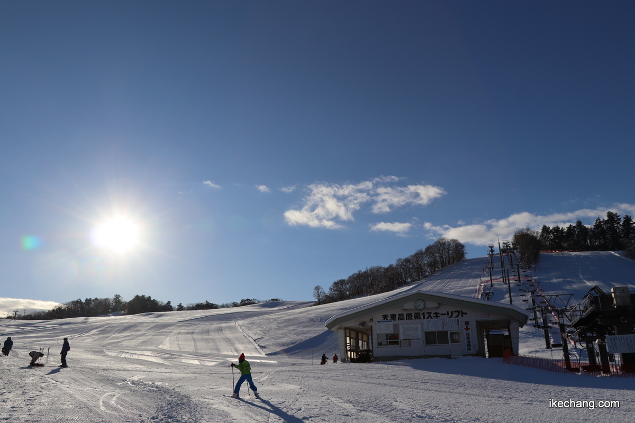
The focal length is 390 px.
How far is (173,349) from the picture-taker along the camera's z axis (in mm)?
38594

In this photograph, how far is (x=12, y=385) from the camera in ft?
41.1

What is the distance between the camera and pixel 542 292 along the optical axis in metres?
50.0

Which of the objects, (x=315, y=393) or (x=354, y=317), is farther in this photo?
(x=354, y=317)

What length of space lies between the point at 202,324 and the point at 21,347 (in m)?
24.5

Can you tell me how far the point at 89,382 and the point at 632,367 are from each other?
21.8 metres

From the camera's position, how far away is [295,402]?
404 inches

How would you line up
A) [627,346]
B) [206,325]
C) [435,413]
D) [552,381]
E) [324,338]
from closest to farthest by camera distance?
[435,413] → [552,381] → [627,346] → [324,338] → [206,325]

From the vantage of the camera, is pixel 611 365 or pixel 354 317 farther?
pixel 354 317

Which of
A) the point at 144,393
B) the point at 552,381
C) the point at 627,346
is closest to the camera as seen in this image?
the point at 144,393

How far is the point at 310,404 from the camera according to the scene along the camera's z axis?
32.7ft

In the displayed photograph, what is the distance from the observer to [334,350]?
36.3 meters

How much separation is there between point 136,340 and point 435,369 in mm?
39188

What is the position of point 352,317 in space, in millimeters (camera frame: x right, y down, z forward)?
(2277, 6866, 25281)

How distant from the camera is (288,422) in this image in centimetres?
805

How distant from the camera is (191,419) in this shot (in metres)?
8.29

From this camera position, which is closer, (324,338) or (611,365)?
(611,365)

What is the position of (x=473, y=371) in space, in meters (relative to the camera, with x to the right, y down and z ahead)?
(6.74, 6.92, 16.89)

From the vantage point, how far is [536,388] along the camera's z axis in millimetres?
12352

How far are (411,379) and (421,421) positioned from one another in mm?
6649

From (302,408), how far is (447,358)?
1529cm

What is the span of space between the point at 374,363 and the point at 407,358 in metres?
3.13

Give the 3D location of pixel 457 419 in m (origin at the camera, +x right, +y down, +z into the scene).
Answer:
(2.99, 4.42, 8.32)
